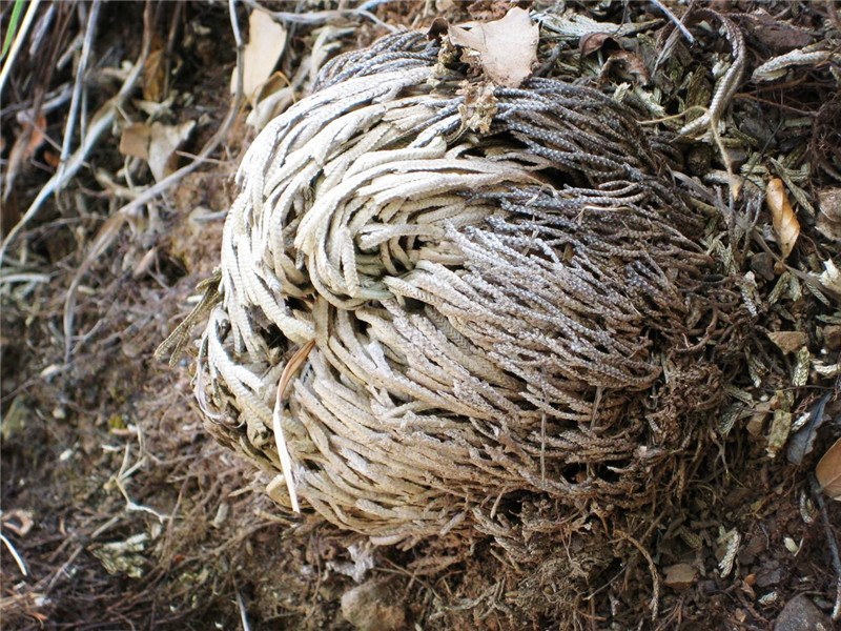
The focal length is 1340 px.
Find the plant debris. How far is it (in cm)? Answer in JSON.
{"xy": [503, 46], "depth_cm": 40.5}
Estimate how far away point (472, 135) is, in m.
0.39
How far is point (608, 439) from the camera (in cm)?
38.3
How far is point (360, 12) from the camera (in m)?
0.50
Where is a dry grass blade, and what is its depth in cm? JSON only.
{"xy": [278, 420], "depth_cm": 38.7}
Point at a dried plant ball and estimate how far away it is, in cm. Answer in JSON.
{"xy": [458, 302], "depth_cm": 37.5}
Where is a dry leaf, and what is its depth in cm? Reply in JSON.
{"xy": [260, 53], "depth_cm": 52.4}
